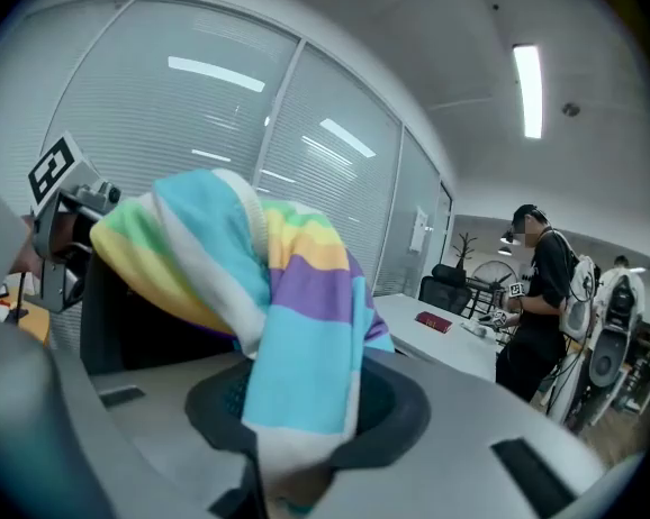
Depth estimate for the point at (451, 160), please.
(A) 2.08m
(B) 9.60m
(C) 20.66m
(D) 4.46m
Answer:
A
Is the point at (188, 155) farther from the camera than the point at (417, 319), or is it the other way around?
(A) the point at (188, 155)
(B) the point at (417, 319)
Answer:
B
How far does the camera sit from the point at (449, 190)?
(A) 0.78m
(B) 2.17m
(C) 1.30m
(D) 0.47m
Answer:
B
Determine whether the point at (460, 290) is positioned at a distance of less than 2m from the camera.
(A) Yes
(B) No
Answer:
A
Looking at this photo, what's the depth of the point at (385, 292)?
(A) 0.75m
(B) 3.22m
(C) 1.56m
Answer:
C
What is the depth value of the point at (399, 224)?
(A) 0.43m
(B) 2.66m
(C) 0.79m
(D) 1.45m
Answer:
D
